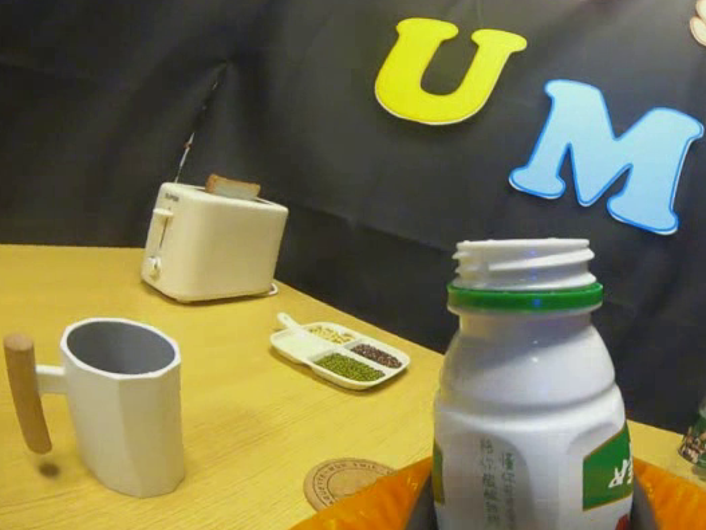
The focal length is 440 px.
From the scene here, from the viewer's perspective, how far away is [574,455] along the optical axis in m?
0.081

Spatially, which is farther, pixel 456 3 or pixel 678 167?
pixel 456 3

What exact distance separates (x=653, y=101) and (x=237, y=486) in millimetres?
996

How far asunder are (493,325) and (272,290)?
0.857 m

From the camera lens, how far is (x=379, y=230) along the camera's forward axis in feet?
3.184

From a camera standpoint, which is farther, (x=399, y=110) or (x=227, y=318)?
(x=399, y=110)

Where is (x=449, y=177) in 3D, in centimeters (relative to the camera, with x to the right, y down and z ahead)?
(19.5, -21.2, 90.1)

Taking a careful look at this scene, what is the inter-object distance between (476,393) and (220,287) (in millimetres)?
707

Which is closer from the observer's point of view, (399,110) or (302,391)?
(302,391)

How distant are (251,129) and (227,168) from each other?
137 mm

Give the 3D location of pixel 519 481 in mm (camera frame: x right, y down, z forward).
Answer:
(33, 57, 84)

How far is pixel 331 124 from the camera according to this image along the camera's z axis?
106.6 cm

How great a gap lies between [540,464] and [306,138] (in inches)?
43.70

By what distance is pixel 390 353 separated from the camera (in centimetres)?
63.1

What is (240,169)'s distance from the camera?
1189 millimetres

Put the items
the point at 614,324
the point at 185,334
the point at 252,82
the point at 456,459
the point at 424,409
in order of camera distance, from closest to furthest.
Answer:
the point at 456,459
the point at 424,409
the point at 185,334
the point at 614,324
the point at 252,82

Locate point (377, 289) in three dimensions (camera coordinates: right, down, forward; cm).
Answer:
(5.2, 6.0, 96.4)

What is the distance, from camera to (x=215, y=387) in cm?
45.7

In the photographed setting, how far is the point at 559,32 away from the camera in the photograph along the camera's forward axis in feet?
2.672

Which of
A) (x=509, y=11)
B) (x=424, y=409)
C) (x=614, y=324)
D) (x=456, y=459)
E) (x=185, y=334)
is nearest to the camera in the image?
(x=456, y=459)

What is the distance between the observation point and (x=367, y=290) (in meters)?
0.975

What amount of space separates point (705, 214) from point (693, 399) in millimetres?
432

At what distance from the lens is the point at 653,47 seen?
70.5cm
